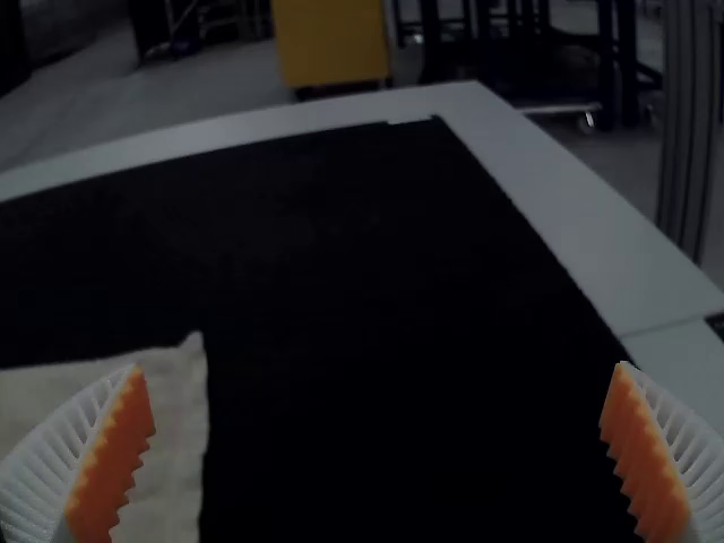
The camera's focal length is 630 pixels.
Identify the one closer to the camera: the spot at <55, 184> or the towel. Answer "absent" if you can't see it. Answer: towel
What's the camera's distance to the spot at <683, 236>? In millimeters, please. Digits only. Answer: 976
